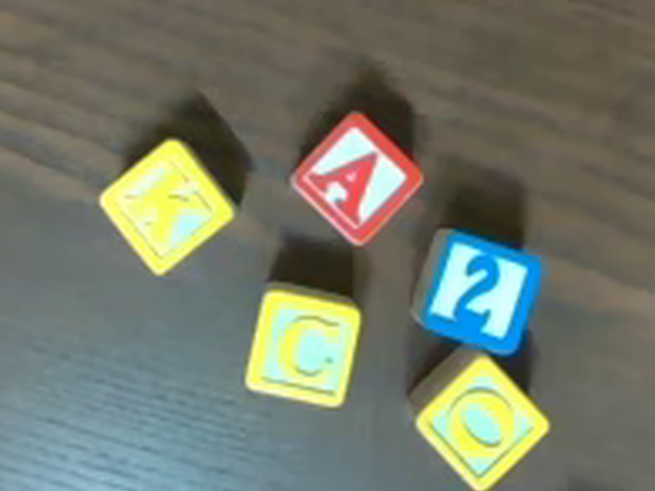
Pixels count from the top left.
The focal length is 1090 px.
**Question:** i need the depth for the point at [371, 300]
Tell me briefly.
**Answer:** About 36.0 centimetres.

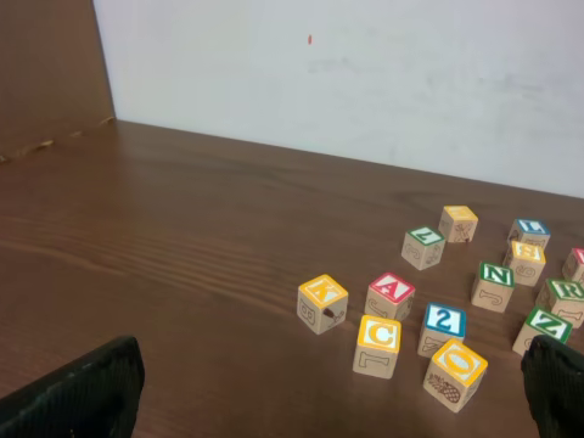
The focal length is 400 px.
**Question:** i need the depth for the point at [130, 404]
Tell me briefly.
**Answer:** About 9.5 centimetres.

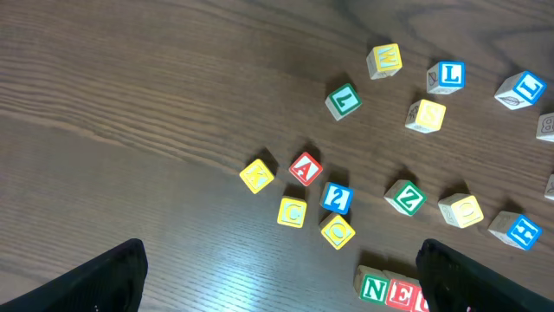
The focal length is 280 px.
**Question:** i need the depth for the point at [164, 264]
Tell me briefly.
**Answer:** About 35.4 centimetres.

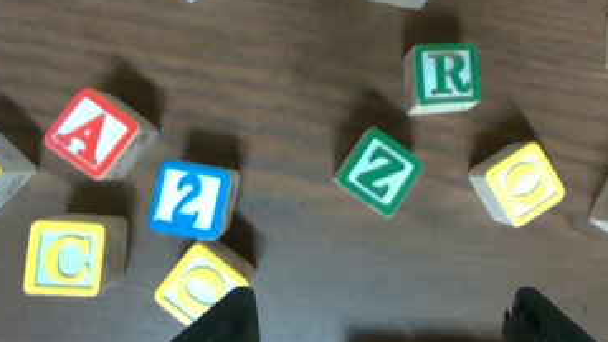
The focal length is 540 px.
**Question:** i need the depth for the point at [417, 341]
Tell me briefly.
**Answer:** About 26.8 centimetres.

